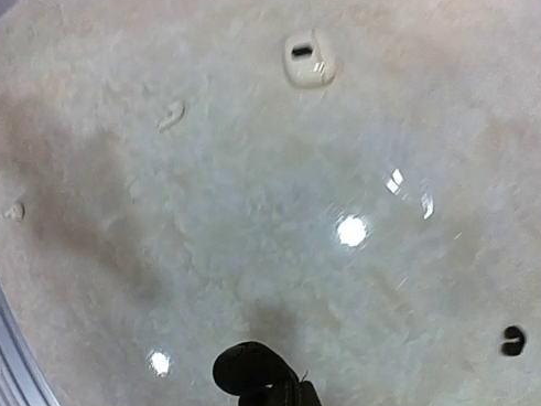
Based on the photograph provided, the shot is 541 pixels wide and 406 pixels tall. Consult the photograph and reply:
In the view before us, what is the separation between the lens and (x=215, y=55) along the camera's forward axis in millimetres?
348

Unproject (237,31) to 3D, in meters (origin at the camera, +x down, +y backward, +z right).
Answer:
(-0.172, -0.351, -0.034)

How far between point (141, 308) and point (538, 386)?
1.199 feet

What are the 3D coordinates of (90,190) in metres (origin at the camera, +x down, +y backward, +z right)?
(-0.012, -0.337, -0.174)

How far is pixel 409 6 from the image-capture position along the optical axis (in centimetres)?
33.5

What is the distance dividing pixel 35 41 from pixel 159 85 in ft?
0.723

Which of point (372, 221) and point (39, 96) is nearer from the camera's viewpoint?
point (372, 221)

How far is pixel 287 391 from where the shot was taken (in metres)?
0.084

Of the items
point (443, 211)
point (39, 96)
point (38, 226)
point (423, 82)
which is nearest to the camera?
point (443, 211)

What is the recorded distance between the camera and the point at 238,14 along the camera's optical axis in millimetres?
356

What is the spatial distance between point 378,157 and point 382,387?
0.193m

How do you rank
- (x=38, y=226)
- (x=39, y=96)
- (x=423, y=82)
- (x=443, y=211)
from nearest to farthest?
(x=443, y=211) < (x=423, y=82) < (x=38, y=226) < (x=39, y=96)

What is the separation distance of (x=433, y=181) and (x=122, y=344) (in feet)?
1.012

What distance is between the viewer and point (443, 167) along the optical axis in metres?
0.300

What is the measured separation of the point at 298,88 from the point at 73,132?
23.5cm

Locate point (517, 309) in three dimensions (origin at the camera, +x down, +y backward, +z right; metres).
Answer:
(0.093, -0.268, 0.213)

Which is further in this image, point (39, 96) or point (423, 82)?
point (39, 96)

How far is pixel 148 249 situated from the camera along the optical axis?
31.8 cm

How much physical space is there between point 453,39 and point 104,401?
19.24 inches

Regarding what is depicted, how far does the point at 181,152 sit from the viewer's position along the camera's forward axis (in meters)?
0.332

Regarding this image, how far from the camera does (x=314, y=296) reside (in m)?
0.294

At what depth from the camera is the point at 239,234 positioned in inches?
12.26

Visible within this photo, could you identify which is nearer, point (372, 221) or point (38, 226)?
point (372, 221)
